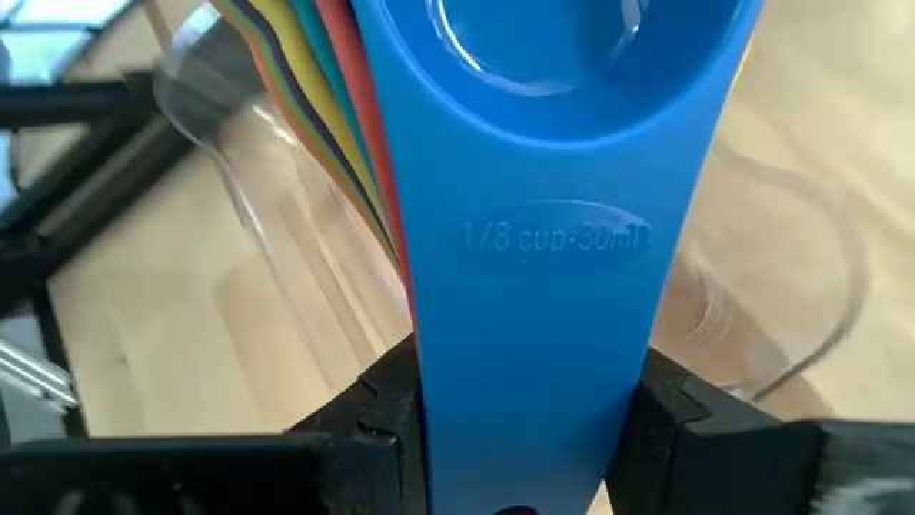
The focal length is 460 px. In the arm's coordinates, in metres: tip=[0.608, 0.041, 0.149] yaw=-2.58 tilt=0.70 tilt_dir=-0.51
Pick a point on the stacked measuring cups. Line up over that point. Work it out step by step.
Stacked measuring cups: pixel (551, 213)
Where the gripper would land: (511, 337)
Error right in the picture ~ 0.020 m
Error up in the picture ~ 0.012 m
Picture right, in the arm's axes = (cos(yaw), sin(yaw)) = (cos(-2.58), sin(-2.58)) = (-0.846, -0.533)
Picture up, in the arm's axes = (-sin(yaw), cos(yaw)) = (0.533, -0.846)
Move = error right * picture right + error up * picture up = 0.020 * (-0.846, -0.533) + 0.012 * (0.533, -0.846) = (-0.011, -0.021) m
Goal = tip + move = (0.608, 0.041) + (-0.011, -0.021) = (0.597, 0.020) m
Length of the move = sqrt((-0.011)**2 + (-0.021)**2) = 0.024 m
Lined up to begin with (within 0.02 m)? 0.024 >= 0.02, so no
